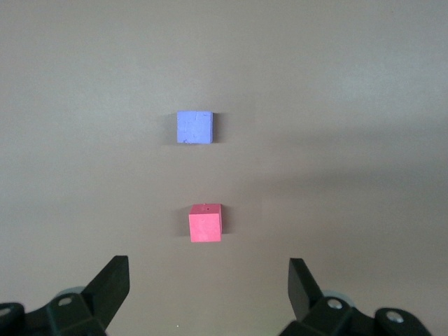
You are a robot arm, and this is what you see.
Work out how the tool tip must move in its own frame to touch the purple-blue cube at 194,124.
left: 0.047 meters / up: 0.118 meters / forward: 0.343 meters
Is the pinkish-red cube at 206,224 positioned less than 0.2 meters from the arm's fingertips?
no
